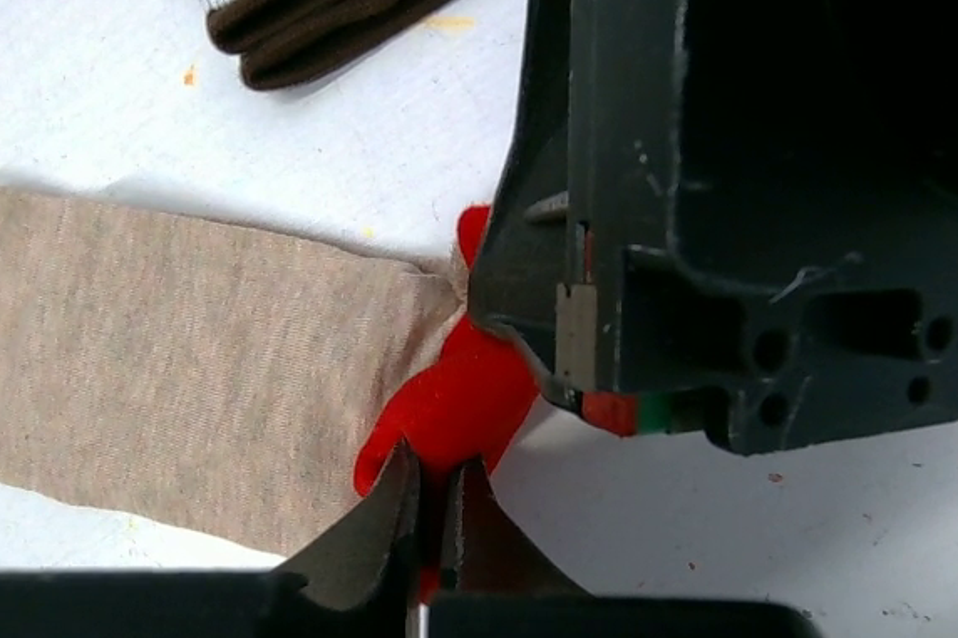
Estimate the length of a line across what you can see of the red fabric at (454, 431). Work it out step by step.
Actual span ~ 2.6 cm
Edge pixels: (398, 394), (498, 460)
Apparent span = sqrt((498 - 398)**2 + (460 - 394)**2) = 120 px
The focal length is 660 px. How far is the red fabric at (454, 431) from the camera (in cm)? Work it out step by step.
Depth = focal length * actual span / apparent span = 660 * 2.6 / 120 = 14.3 cm
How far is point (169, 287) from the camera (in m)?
0.180
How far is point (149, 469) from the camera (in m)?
0.181
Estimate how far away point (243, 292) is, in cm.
17.6
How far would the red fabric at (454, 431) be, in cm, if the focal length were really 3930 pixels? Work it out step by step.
Depth = focal length * actual span / apparent span = 3930 * 2.6 / 120 = 85.2 cm
